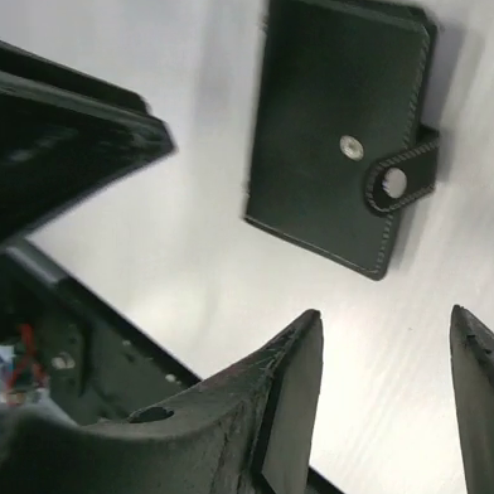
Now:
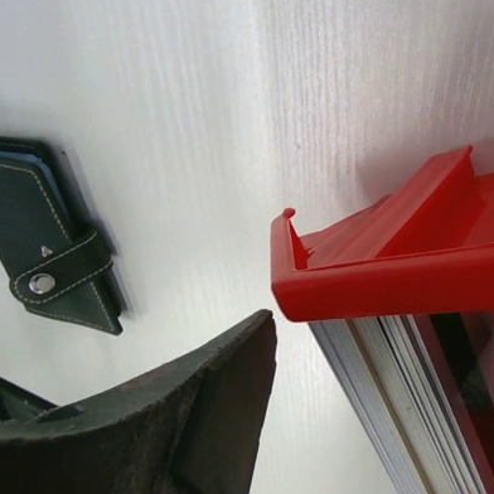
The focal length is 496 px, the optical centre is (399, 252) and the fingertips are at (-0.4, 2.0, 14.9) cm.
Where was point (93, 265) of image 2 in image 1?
[420, 182]
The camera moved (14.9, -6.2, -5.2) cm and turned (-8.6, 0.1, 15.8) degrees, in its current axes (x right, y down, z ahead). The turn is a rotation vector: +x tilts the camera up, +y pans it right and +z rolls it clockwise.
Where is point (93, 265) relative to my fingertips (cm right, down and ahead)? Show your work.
In image 1: (420, 182)
Lens distortion: small
Corrected for the turn = (420, 182) rotated by (8.6, -0.1, -15.8) degrees = (389, 102)
Parallax in x = 389 - 93 = 296 px
Pixels from centre = 389 - 399 = -10 px
Depth = (focal length * move right - pixels from centre * move ahead) / parallax = (496 * 14.9 - (-10) * (-5.2)) / 296 = (7390.4 - 52) / 296 = 7338.4 / 296 = 24.8 cm
Right of the camera ~ -15.5 cm
Down from the camera ~ 0.6 cm
Offset = (right, down, depth) - fingertips = (-15.5, 0.6, 24.8) - (-0.4, 2.0, 14.9) = (-15.1, -1.4, 9.9) cm
Would closing now pinch that exact spot? no
